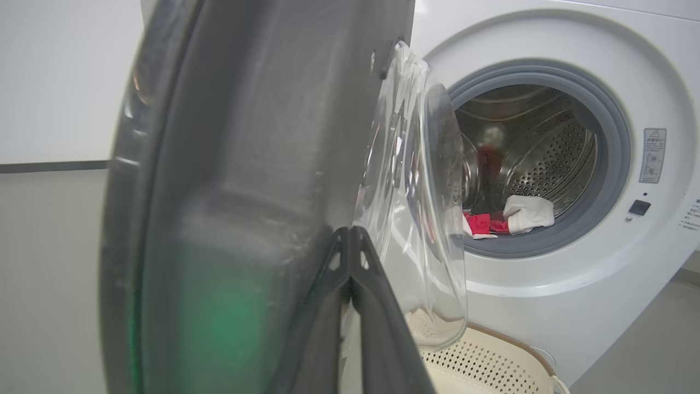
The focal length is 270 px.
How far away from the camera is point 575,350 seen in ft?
1.724

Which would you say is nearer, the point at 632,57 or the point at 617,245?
the point at 632,57

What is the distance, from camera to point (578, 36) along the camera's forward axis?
348 mm

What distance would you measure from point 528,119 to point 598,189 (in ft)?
1.159

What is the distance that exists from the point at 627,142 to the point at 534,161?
36.9 cm

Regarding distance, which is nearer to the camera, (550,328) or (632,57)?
(632,57)

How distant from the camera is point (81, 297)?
2.193 ft

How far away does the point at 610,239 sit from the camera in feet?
1.437

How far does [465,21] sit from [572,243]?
0.418 meters

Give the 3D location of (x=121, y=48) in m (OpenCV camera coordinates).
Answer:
(-1.055, -0.757, 1.152)

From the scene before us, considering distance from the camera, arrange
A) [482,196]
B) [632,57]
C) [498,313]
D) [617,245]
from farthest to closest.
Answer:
[482,196] > [498,313] > [617,245] > [632,57]

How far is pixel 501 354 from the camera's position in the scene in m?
0.574

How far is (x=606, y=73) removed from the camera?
35.4 cm

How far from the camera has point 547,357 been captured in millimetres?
557

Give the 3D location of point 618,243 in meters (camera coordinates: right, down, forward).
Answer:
(0.457, 0.052, 0.434)

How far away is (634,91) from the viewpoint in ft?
1.148

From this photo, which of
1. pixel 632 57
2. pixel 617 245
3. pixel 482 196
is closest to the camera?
pixel 632 57

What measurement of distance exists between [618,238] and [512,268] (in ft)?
0.574

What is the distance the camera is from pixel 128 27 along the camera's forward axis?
3.669 feet

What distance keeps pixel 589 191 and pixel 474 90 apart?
0.264 m

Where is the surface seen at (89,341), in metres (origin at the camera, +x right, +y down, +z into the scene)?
(-0.604, 0.296, 0.581)

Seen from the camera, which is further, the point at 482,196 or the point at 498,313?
the point at 482,196

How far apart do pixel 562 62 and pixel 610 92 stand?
0.082m
